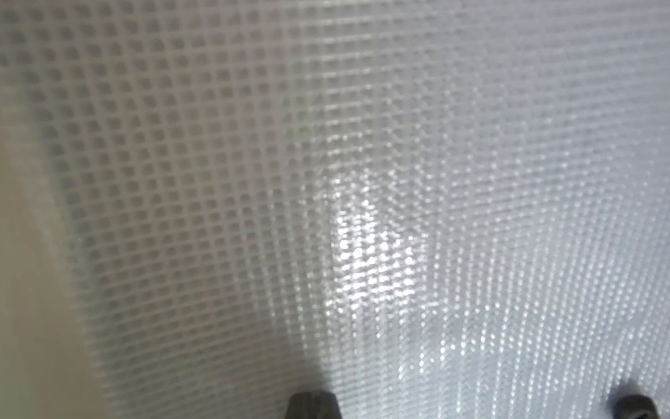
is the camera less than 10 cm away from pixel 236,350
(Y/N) Y
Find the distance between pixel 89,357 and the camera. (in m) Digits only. 0.072
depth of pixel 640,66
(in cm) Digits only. 8.3
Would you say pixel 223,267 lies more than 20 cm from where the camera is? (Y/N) N
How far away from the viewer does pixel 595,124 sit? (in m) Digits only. 0.085
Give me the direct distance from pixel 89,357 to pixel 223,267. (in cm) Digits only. 3.5
